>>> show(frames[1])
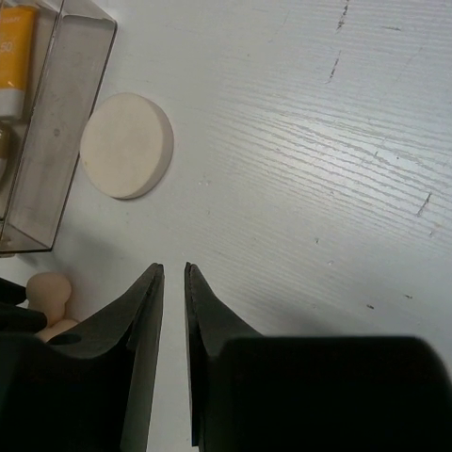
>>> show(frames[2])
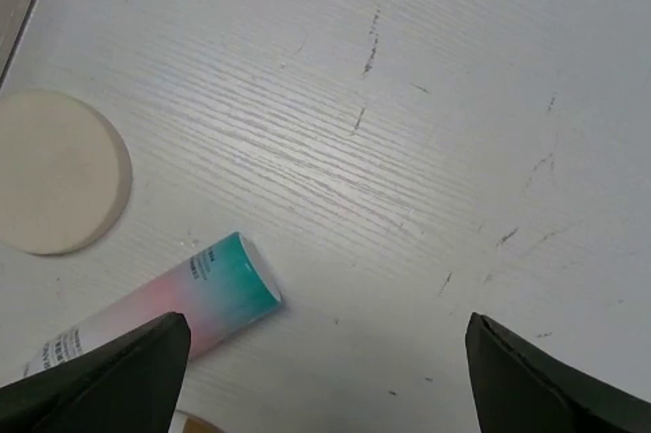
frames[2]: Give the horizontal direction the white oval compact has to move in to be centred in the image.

right

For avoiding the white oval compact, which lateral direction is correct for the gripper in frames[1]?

right

